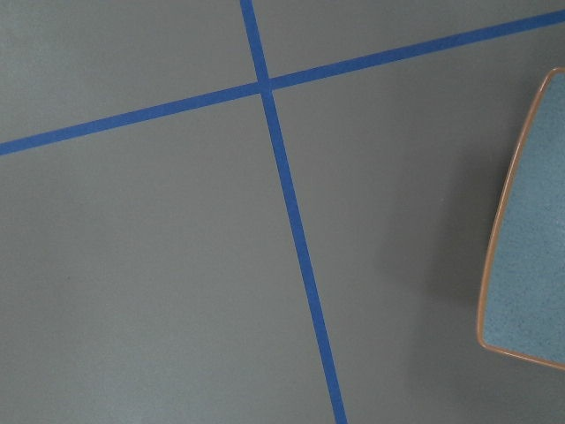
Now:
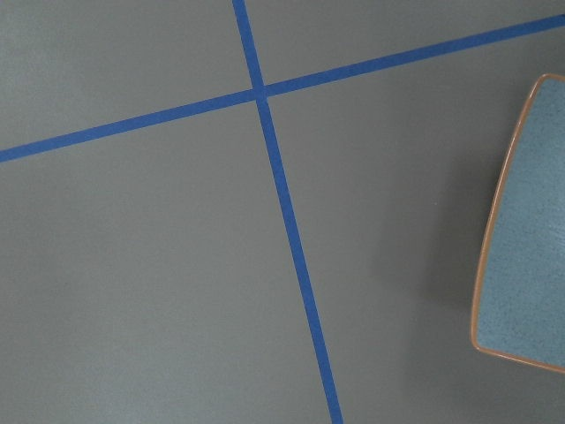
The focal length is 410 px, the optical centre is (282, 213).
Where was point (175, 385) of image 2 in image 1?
[177, 380]
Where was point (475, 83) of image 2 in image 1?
[483, 77]
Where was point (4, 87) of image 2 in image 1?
[6, 79]
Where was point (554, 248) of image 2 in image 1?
[562, 245]
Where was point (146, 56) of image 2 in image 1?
[149, 47]
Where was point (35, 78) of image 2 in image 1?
[37, 69]
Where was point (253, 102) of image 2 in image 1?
[258, 96]
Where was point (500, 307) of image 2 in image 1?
[507, 304]
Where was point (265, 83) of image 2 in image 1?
[270, 76]
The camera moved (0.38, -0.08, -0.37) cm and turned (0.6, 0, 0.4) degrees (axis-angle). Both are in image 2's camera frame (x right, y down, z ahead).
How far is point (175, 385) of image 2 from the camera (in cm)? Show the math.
Same point in image 1: (177, 380)
Lens distortion: small
Without the rotation = (177, 380) rotated by (-0.6, 0, -0.4) degrees = (178, 386)
Shift in x = 178 − 175 = 3 px, too small to triangulate
Depth ≈ 36.9 cm
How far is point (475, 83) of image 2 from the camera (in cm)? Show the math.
Same point in image 1: (483, 77)
Lens distortion: small
Without the rotation = (483, 77) rotated by (-0.6, 0, -0.4) degrees = (481, 80)
Shift in x = 481 − 475 = 6 px, too small to triangulate
Depth ≈ 35.1 cm
